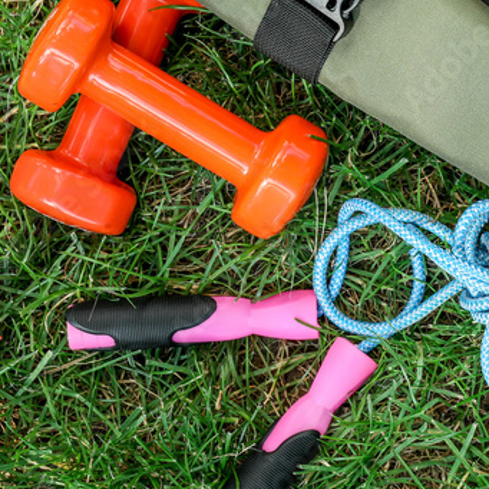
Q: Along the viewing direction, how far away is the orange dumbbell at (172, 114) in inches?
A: Estimated at 25.5 in.
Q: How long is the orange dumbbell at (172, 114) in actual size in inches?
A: Maybe 6.4 in.
